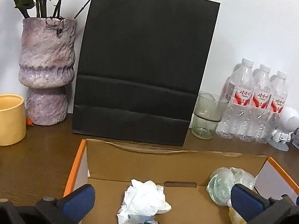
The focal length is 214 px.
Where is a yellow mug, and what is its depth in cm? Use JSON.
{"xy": [2, 119], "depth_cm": 31.1}
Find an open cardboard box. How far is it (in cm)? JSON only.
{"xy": [135, 162], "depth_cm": 32.3}
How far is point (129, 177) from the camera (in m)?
0.333
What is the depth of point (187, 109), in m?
0.453
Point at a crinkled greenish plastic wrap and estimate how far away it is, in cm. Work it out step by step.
Position in the image: (221, 185)
Edges: (210, 198), (244, 170)
Apparent size = √((244 - 210)² + (198 - 170)²) = 44 px
Physical size ≈ 6.9 cm
Distance from the camera = focal length × physical size / apparent size = 214 × 6.9 / 44 = 33.6 cm
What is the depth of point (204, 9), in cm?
36.1
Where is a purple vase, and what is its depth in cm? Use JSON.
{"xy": [47, 70], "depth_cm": 37.0}
